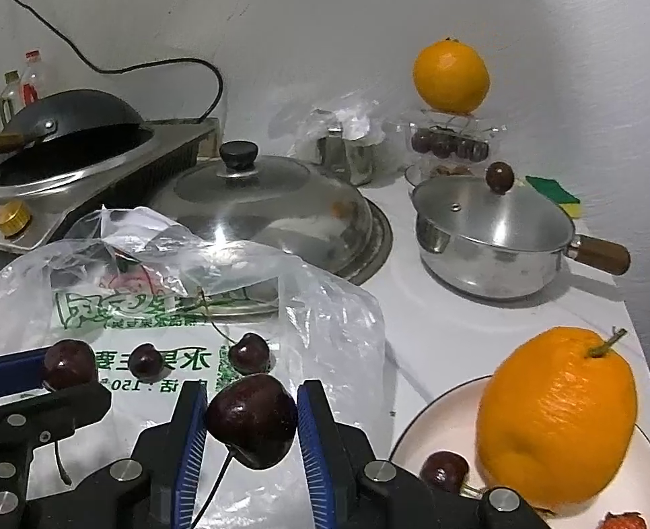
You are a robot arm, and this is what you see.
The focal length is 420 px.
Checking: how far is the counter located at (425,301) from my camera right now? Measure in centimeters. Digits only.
36.8

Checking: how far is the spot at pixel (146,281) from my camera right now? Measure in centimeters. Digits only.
32.3

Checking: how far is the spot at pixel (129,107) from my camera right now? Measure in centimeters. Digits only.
63.1

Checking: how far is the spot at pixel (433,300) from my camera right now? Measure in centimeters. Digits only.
36.8

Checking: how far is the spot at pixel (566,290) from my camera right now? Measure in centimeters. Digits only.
38.2

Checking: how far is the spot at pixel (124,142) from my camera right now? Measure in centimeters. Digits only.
53.4

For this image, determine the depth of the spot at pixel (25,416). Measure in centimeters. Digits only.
11.1

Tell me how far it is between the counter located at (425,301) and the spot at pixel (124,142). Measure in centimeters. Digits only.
46.3

